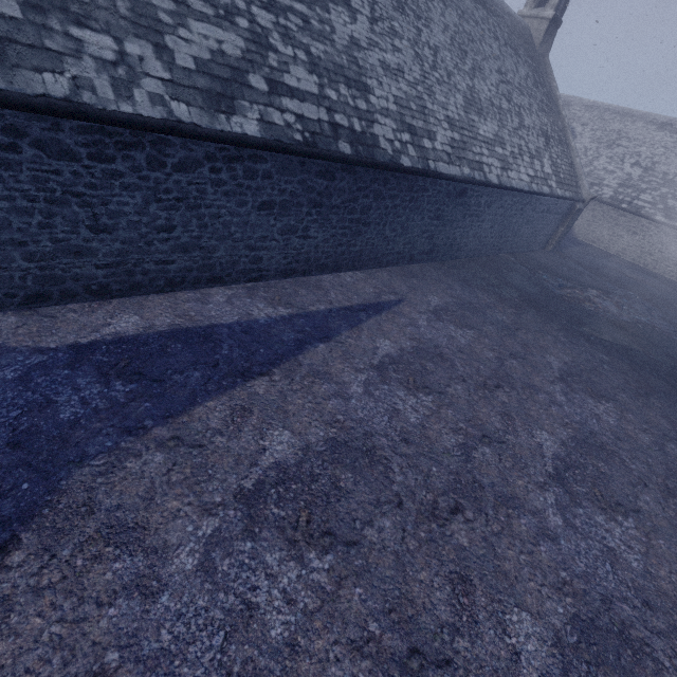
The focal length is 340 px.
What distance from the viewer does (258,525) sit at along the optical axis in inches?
142

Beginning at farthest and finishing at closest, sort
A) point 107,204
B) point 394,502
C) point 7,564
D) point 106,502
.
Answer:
1. point 107,204
2. point 394,502
3. point 106,502
4. point 7,564

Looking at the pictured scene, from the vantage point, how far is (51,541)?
305cm

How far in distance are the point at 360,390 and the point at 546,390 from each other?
4417mm

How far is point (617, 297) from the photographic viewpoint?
15117 mm

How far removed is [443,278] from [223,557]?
9969mm

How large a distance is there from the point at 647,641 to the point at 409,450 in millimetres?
3163

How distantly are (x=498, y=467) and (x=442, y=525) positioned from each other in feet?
5.19

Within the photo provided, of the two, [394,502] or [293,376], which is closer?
[394,502]

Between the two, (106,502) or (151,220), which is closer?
(106,502)

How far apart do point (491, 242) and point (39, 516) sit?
51.6 ft

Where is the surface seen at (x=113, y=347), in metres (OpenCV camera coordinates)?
(-3.35, 0.13, 5.04)

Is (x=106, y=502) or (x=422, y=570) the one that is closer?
(x=106, y=502)

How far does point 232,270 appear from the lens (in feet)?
23.3

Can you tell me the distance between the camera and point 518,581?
3879 mm

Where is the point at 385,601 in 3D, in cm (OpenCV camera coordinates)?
(47, 261, 337)

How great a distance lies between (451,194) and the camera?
10.5 metres

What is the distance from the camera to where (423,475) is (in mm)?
4695

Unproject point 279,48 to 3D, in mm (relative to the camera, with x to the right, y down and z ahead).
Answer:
(-1104, -5462, 6367)

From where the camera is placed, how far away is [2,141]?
158 inches

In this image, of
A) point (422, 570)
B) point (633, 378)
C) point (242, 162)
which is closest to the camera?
point (422, 570)

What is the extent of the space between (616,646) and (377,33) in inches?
480

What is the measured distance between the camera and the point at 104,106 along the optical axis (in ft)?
14.1
